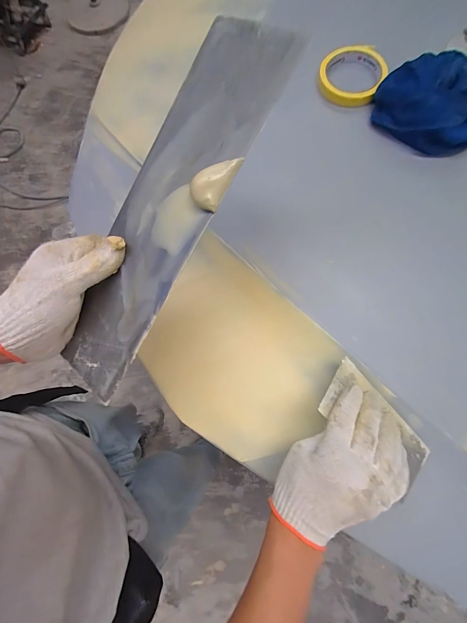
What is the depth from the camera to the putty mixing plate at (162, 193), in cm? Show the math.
Opposite edges: (268, 25), (87, 386)
True size across the view ≈ 35.3 cm
Apparent size = √((268 - 87)² + (386 - 25)²) = 404 px
Focal length ≈ 300 px
Depth = focal length · true size / apparent size = 300 · 35.3 / 404 = 26.2 cm
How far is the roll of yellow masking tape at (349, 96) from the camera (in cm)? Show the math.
Opposite edges: (317, 74), (388, 73)
True size across the view ≈ 10.4 cm
Apparent size = √((388 - 317)² + (74 - 73)²) = 71 px
Depth = focal length · true size / apparent size = 300 · 10.4 / 71 = 43.9 cm
